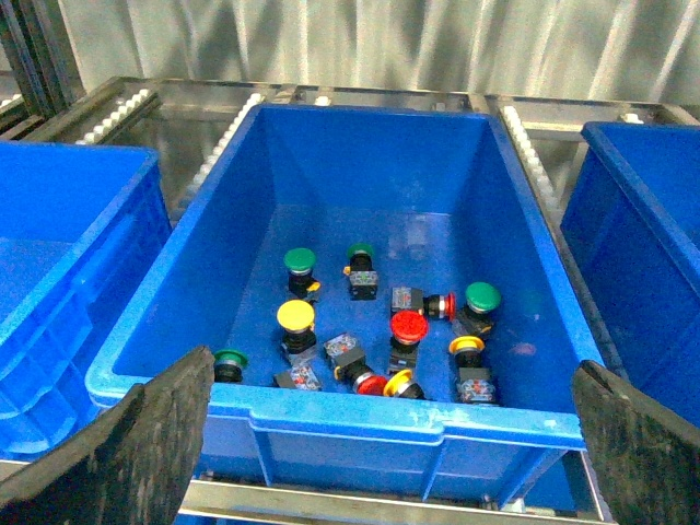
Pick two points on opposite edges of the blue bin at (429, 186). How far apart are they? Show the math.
Actual size: about 34.7 cm
Edges: (144, 280), (582, 317)
Apparent size = sqrt((582 - 144)^2 + (317 - 280)^2) = 440 px
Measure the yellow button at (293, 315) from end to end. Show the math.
Actual size: about 4.0 cm
Edges: (277, 315), (314, 315)
Apparent size = 314 - 277 = 37 px
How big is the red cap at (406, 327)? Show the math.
Actual size: about 4.0 cm
Edges: (391, 327), (428, 327)
Apparent size = 428 - 391 = 37 px
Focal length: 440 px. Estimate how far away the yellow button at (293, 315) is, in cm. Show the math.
Distance from the camera = focal length * actual size / apparent size = 440 * 4.0 / 37 = 47.6 cm
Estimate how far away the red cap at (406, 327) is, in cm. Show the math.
Distance from the camera = focal length * actual size / apparent size = 440 * 4.0 / 37 = 47.6 cm
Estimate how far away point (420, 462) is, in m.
0.331
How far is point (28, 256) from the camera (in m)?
0.612
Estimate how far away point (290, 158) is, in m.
0.685
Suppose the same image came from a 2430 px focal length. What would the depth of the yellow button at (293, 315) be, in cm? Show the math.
Distance from the camera = focal length * actual size / apparent size = 2430 * 4.0 / 37 = 262.7 cm
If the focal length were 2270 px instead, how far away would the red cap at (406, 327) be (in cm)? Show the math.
Distance from the camera = focal length * actual size / apparent size = 2270 * 4.0 / 37 = 245.4 cm
